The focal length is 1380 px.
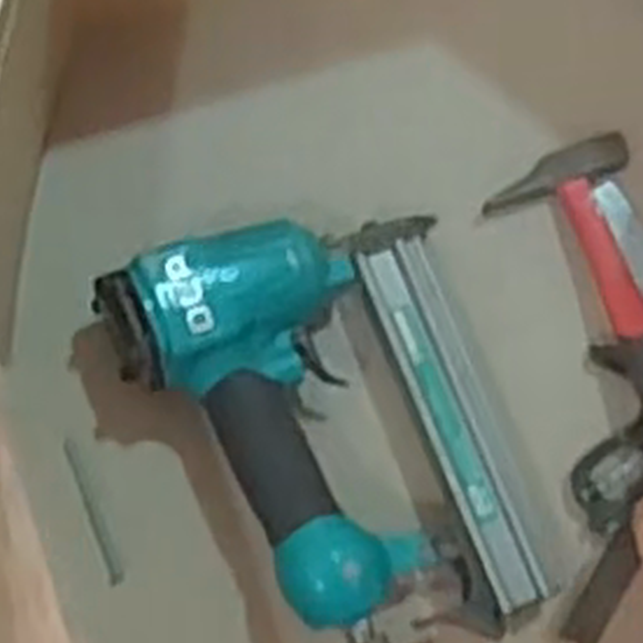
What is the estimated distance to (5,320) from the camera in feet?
2.29

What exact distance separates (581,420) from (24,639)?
334 mm

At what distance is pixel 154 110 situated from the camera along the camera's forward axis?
2.400ft

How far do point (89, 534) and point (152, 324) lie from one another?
122mm

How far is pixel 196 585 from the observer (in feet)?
2.27

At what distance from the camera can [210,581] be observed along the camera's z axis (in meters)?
0.69

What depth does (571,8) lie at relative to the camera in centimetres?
80.0

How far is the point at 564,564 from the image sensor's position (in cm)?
70.9

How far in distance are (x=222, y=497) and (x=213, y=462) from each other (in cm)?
1.8

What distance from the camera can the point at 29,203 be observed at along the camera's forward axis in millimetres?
706

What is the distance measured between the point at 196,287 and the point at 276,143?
131 millimetres

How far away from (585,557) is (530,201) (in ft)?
0.63

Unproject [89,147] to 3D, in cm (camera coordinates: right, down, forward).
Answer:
(-11.9, -8.9, 72.1)

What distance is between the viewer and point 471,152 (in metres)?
0.75

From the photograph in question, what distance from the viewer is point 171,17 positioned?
721 mm

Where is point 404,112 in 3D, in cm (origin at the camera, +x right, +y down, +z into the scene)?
(4.5, -11.1, 75.3)

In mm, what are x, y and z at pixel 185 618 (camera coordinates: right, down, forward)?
(-69, 150, 688)

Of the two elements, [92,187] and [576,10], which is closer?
[92,187]

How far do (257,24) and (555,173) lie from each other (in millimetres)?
176

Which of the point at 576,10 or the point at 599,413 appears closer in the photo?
the point at 599,413
